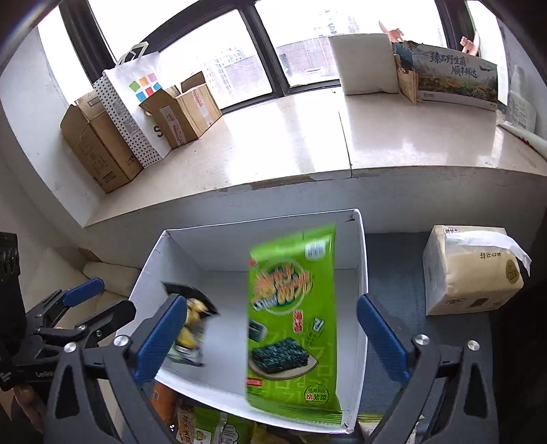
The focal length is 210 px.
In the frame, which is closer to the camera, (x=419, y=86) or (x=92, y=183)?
(x=419, y=86)

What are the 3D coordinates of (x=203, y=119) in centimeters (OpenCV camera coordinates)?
(-22.4, -39.6, 60.6)

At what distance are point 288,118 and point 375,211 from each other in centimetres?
30.7

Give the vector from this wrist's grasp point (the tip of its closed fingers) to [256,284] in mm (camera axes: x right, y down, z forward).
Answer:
(-13, 6, 53)

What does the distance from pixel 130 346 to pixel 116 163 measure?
72.7 centimetres

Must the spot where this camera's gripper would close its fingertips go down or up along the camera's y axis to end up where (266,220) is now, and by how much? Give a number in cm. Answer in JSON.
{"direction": "up", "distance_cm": 5.5}

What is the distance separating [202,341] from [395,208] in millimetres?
349

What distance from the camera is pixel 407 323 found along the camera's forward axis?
0.210m

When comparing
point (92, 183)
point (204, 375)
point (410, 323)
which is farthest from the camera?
point (92, 183)

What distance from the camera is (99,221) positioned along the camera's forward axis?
503 mm

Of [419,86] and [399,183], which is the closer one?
[399,183]

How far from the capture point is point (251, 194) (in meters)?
0.303

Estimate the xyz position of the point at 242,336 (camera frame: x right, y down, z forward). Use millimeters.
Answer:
(-40, 145, 278)

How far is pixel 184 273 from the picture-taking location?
13.63 inches

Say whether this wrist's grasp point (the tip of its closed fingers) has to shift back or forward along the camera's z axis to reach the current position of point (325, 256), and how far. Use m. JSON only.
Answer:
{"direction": "forward", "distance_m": 0.034}

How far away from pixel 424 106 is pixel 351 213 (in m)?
0.383

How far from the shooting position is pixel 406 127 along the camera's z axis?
26.7 centimetres

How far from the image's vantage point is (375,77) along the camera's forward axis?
0.375 m

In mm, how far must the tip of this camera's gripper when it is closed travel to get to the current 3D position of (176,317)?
60

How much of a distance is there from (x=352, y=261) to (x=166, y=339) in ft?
0.806

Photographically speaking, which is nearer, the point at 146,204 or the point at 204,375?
the point at 204,375

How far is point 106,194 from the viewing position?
0.684 meters

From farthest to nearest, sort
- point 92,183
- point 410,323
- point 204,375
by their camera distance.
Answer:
1. point 92,183
2. point 204,375
3. point 410,323

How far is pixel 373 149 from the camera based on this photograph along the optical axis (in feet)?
0.828

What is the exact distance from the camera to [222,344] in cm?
27.7

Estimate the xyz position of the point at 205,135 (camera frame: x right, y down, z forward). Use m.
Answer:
(-0.204, -0.321, 0.588)

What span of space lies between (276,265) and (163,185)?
379mm
